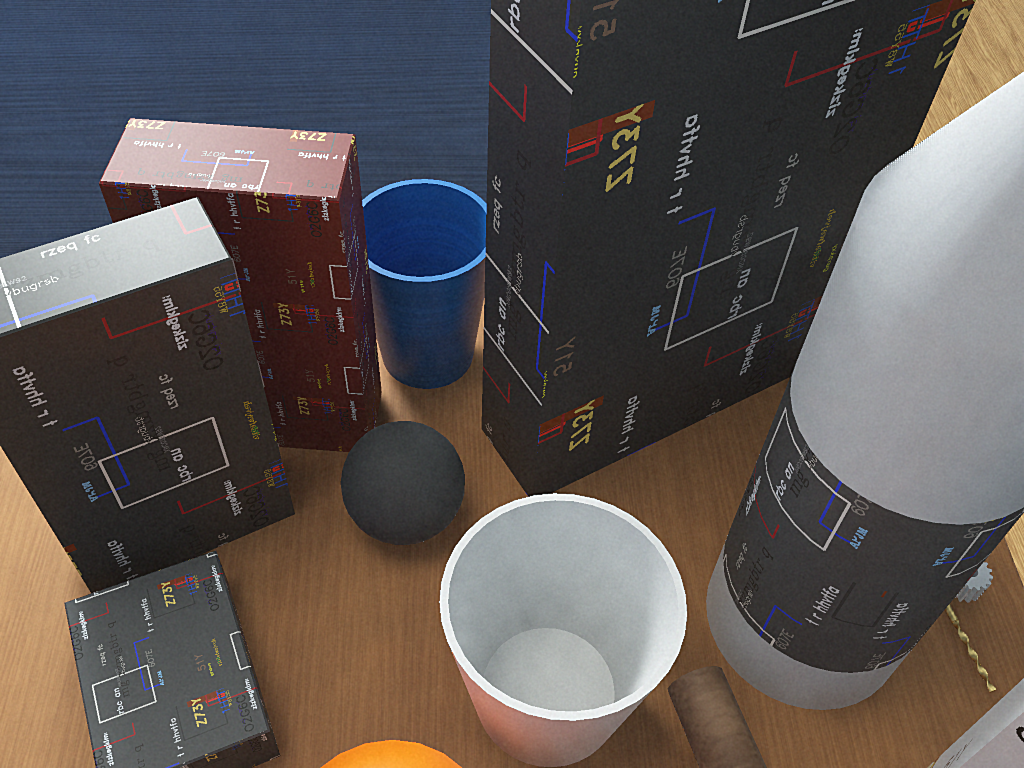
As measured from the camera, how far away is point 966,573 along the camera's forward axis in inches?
13.96

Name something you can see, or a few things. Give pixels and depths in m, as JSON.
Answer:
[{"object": "box", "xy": [169, 672], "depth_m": 0.409}]

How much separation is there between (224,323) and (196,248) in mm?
32

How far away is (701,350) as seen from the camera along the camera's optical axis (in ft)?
1.570

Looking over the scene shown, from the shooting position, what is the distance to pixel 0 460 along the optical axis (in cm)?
50.4

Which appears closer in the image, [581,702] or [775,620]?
[775,620]

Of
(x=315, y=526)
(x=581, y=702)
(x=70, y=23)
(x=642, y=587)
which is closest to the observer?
(x=642, y=587)

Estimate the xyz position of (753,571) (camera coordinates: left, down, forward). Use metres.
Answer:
(-0.094, 0.073, 0.400)

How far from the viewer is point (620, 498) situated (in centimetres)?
50.3

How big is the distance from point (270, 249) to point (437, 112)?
49.5 centimetres

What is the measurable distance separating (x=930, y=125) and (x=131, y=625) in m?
2.072

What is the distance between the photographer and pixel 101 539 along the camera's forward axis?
43.1cm

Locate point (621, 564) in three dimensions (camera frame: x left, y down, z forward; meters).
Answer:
(-0.044, 0.072, 0.407)

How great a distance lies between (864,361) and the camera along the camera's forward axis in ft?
0.964

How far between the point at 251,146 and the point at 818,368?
9.06 inches

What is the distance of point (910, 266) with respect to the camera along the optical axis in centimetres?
26.9

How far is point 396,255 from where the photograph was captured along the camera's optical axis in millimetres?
529

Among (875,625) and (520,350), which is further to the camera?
(520,350)
